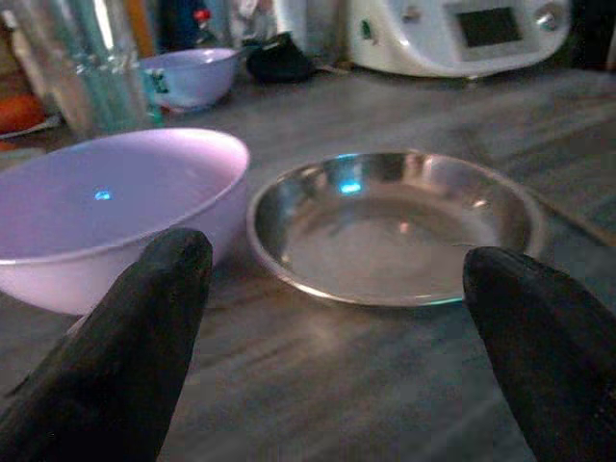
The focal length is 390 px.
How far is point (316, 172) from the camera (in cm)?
26.3
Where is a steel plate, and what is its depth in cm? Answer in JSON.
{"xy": [395, 224], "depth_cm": 24.7}
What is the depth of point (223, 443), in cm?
14.1
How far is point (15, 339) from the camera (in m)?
0.19
